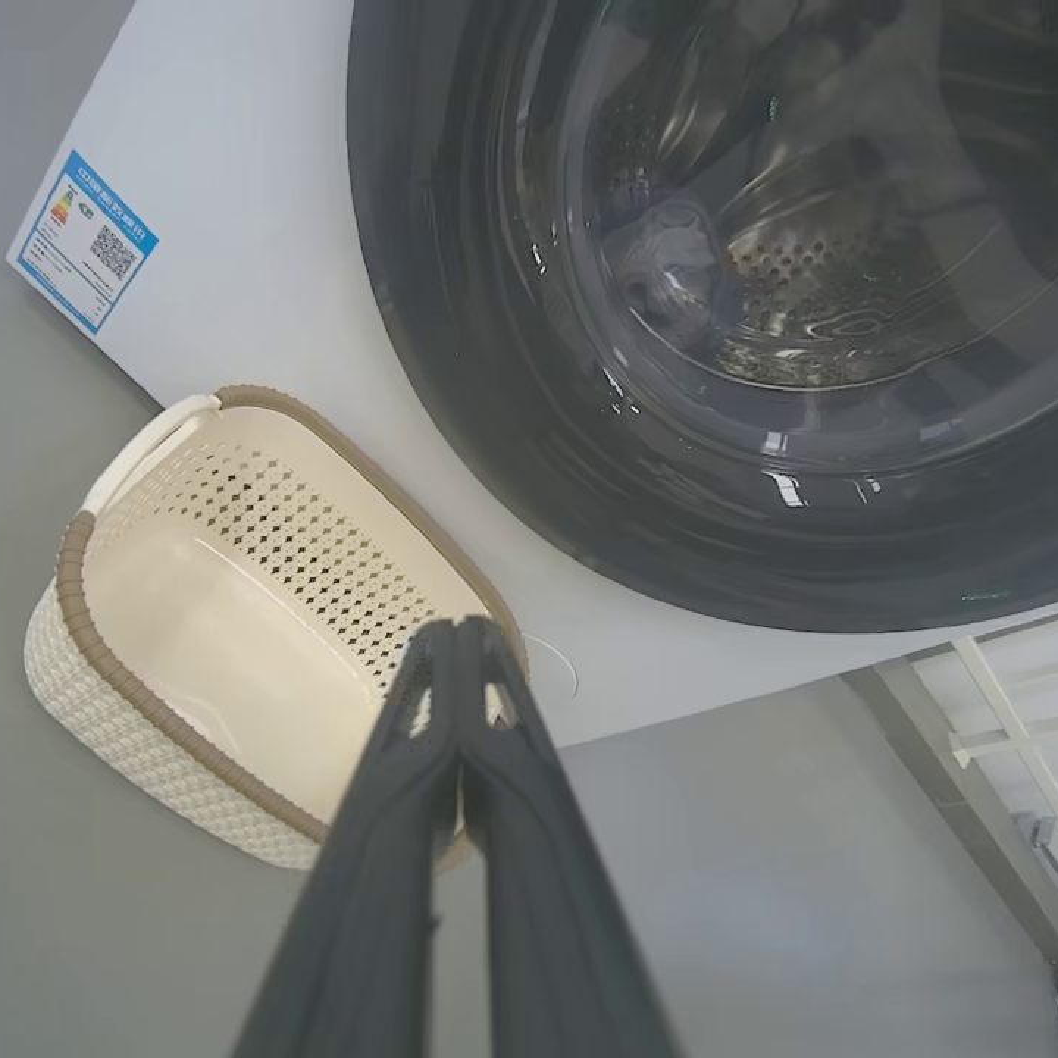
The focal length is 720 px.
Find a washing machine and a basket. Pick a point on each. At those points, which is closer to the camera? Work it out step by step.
Washing machine: pixel (853, 321), depth ≈ 38.4 cm
Basket: pixel (259, 567), depth ≈ 53.9 cm
Comparison: 38.4 < 53.9
Answer: washing machine
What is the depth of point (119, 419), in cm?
51.0
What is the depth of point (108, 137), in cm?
39.9
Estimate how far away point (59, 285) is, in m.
0.47
